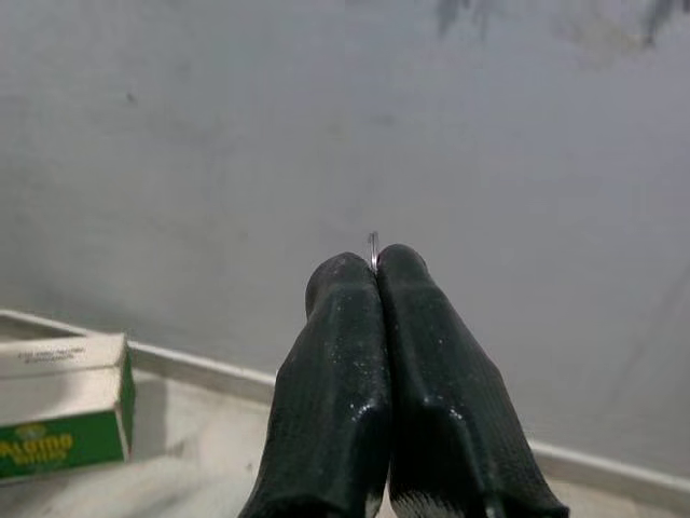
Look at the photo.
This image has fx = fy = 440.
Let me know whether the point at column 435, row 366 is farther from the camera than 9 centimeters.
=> No
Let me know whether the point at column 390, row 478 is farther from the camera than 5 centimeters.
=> Yes
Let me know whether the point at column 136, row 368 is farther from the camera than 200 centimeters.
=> No
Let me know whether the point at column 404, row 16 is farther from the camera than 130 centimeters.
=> No
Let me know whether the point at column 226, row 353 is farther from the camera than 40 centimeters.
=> Yes
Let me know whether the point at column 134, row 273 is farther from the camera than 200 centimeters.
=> No
